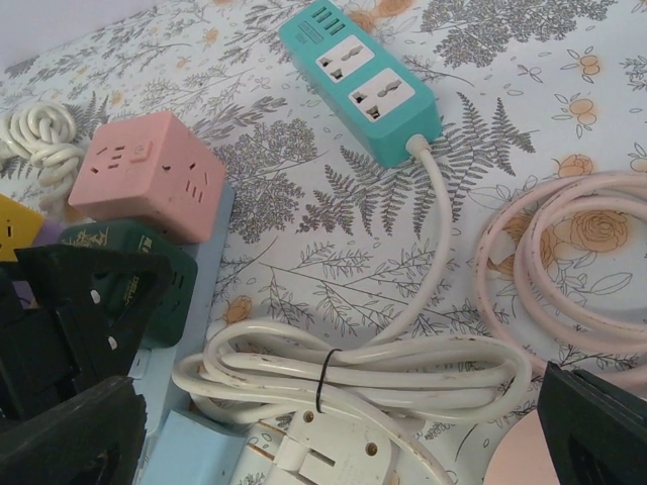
As far as I can tell, the point at [400, 411] is 195 millimetres from the camera.
When the point at [546, 107] and the white plug @ [328, 458] are compared by camera distance, the farther is the point at [546, 107].
The distance from the camera to the point at [139, 56] is 471 millimetres.
Of the point at [569, 441] and the point at [113, 216], the camera is closer to the point at [569, 441].
